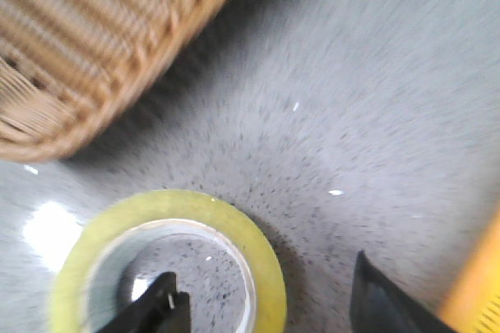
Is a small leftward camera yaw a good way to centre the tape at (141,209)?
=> yes
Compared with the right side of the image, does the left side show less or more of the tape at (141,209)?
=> more
